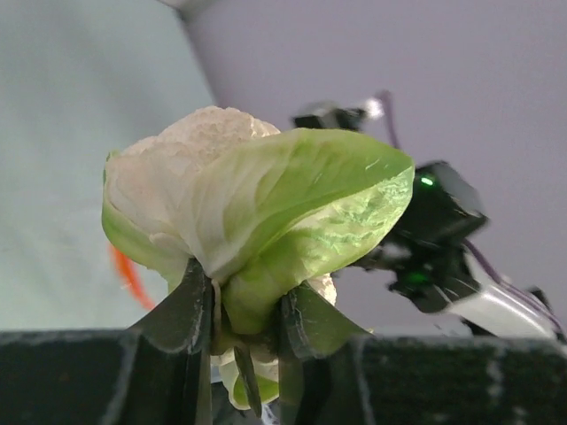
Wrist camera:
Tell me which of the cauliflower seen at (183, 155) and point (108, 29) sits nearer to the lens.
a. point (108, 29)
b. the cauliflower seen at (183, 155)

b. the cauliflower seen at (183, 155)

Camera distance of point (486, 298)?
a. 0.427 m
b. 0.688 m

a. 0.427 m

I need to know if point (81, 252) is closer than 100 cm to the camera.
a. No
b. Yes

b. Yes

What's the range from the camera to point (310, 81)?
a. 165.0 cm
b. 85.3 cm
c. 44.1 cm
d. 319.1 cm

b. 85.3 cm

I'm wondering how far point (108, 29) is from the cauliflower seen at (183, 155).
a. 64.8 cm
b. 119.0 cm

a. 64.8 cm

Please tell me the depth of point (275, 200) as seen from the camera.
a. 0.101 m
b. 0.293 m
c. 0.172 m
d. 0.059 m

a. 0.101 m

